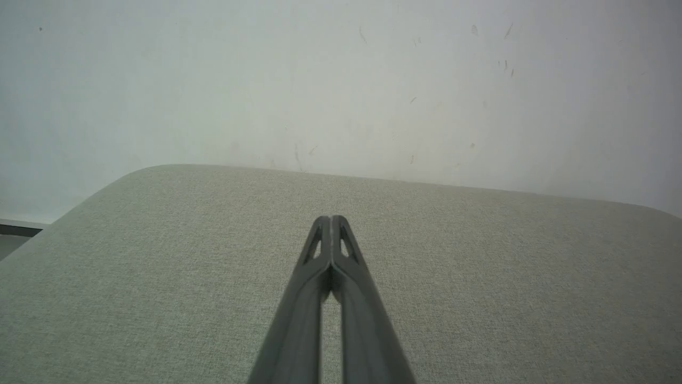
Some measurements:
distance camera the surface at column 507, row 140 57.0 cm
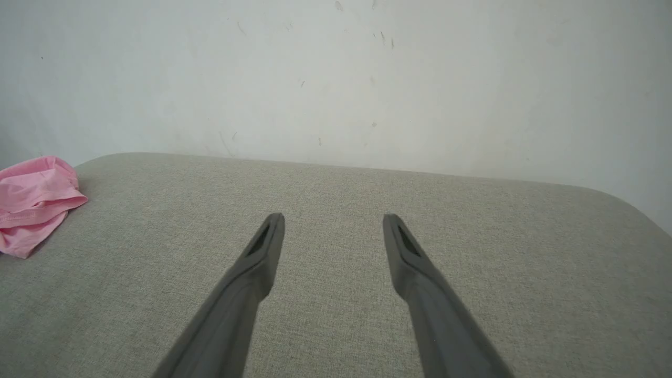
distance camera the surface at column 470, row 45 43.1 cm
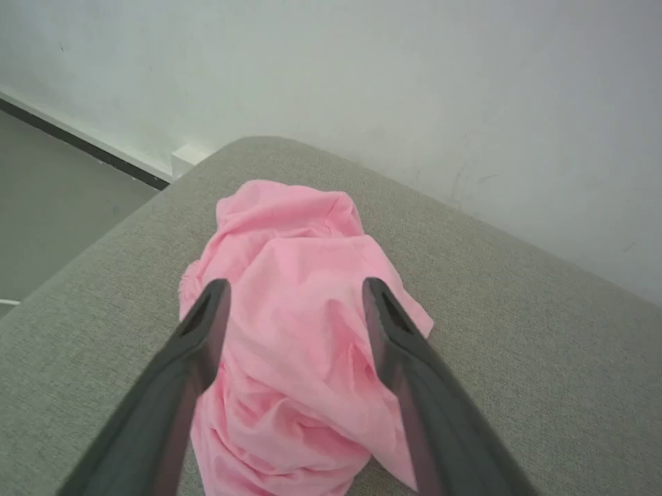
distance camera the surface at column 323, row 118 57.3 cm
